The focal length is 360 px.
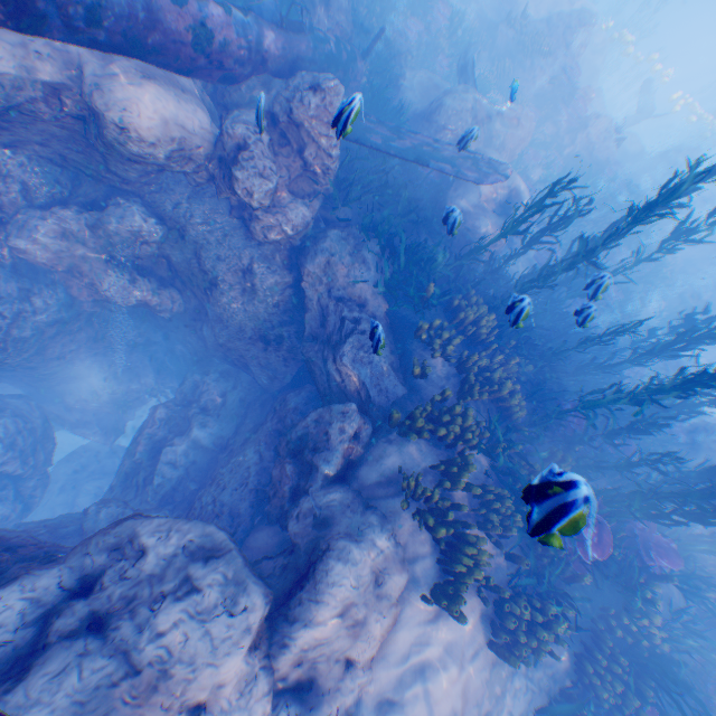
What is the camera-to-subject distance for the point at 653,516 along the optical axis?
25.1 feet

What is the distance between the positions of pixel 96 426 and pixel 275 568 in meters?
11.9

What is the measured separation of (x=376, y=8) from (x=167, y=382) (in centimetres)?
1755

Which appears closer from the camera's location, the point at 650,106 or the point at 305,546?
the point at 305,546

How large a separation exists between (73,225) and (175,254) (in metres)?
2.10

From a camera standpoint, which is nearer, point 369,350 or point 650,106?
point 369,350

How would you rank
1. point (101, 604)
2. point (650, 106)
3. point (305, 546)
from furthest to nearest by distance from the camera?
point (650, 106)
point (305, 546)
point (101, 604)

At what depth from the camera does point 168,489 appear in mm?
10172

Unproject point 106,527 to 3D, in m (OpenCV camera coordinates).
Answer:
(-4.06, 2.74, 5.79)

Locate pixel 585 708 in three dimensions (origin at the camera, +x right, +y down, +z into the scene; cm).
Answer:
(466, 718, 733)

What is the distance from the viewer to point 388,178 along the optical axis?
10.3 m

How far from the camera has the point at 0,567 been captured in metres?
5.07

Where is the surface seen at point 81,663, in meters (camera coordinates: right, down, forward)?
(-3.39, 3.74, 4.38)

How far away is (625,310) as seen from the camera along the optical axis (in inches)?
644

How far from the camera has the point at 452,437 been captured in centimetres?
766

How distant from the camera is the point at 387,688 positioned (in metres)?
5.70

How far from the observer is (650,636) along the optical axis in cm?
820

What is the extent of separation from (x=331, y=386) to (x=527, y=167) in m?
16.0

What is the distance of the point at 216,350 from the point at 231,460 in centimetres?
401

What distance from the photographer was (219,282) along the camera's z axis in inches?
373

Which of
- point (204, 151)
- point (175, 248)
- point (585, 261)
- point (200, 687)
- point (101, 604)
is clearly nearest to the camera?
point (200, 687)

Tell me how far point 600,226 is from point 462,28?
12.8m

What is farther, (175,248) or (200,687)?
(175,248)
